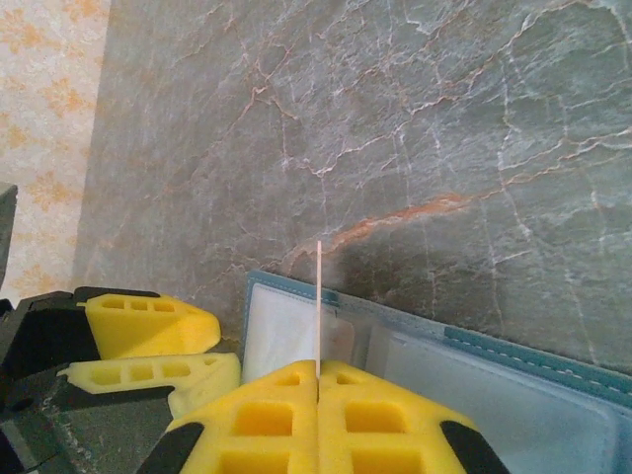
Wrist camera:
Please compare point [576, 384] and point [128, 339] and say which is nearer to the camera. point [576, 384]
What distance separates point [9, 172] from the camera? 54.3 cm
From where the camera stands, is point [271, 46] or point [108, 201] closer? point [271, 46]
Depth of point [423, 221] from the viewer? 11.6 cm
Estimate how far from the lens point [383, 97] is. 13.3 cm
